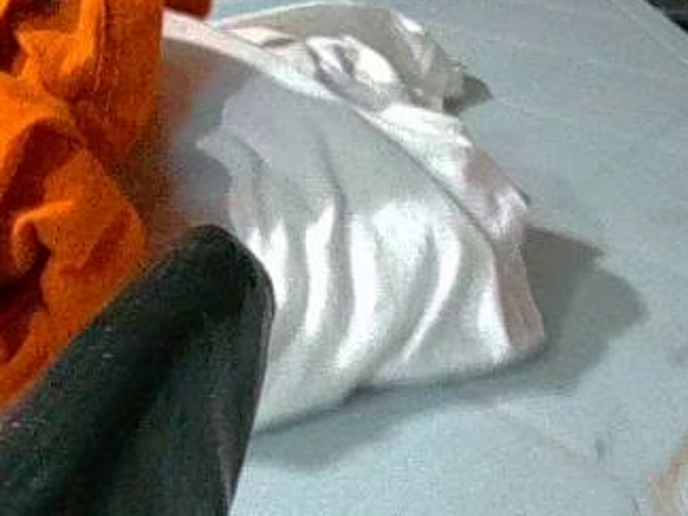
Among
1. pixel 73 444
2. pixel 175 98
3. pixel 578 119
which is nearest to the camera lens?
pixel 73 444

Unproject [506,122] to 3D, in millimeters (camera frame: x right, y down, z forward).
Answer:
(96, -80, 493)

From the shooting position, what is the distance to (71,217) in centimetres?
23.3

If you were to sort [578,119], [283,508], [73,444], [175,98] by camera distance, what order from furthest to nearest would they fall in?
1. [578,119]
2. [175,98]
3. [283,508]
4. [73,444]

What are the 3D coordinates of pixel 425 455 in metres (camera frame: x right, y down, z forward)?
(0.024, 0.056, 0.241)

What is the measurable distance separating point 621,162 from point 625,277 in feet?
0.41

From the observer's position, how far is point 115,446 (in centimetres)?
6.5

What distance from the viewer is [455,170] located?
0.27 m

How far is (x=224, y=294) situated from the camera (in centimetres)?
8.8

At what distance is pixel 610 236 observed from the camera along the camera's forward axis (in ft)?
1.14

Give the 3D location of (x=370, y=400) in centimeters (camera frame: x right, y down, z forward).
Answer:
(0.9, 4.4, 26.1)

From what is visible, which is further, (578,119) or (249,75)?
(578,119)

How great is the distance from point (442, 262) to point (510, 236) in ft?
0.09

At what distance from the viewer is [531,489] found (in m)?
0.23

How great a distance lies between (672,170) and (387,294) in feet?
0.75

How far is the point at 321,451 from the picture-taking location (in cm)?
24.7

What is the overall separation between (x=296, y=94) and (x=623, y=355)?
0.463ft

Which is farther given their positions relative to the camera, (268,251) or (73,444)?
(268,251)

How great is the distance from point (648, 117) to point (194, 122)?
294 millimetres

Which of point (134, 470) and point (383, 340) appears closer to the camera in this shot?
point (134, 470)

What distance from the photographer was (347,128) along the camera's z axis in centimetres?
28.3

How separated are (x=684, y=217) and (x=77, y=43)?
250 mm

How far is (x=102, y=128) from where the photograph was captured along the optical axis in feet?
0.88
